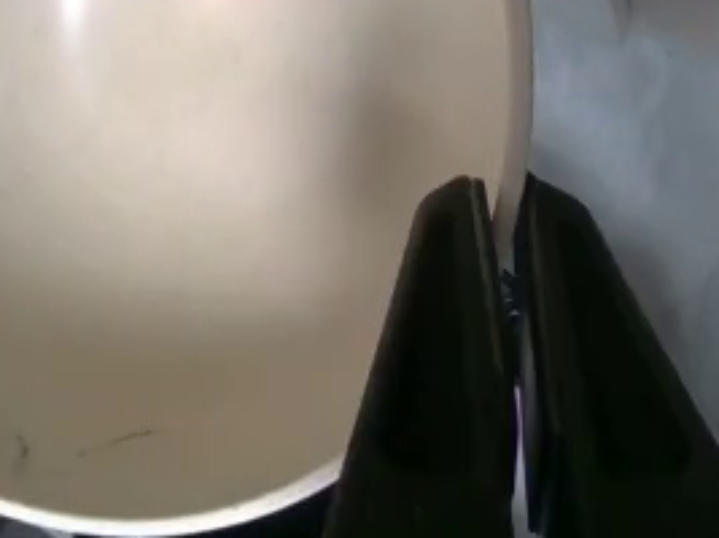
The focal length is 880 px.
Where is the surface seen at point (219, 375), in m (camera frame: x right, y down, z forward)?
(-0.028, 0.021, 0.185)

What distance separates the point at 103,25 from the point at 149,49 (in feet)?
0.036

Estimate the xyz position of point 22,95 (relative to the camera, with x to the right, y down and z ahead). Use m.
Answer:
(-0.072, -0.038, 0.197)

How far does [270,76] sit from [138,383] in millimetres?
68

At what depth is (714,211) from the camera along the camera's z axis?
2.190 feet

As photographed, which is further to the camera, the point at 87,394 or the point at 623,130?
the point at 623,130

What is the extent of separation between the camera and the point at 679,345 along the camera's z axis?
68.1 centimetres

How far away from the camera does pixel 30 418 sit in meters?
0.180

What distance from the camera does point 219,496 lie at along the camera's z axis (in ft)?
0.531

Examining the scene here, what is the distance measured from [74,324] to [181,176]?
3.8 cm

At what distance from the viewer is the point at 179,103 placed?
7.70 inches

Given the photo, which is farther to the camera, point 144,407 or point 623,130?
point 623,130

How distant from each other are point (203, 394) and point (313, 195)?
0.150 ft

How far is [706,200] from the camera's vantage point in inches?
26.38

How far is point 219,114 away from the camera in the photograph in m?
0.193

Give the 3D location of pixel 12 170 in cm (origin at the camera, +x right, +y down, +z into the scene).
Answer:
(-7.3, -2.1, 19.6)

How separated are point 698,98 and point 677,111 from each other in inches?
0.75

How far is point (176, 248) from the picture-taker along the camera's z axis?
0.643ft

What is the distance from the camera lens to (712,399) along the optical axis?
2.209 feet

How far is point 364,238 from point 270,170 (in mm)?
27
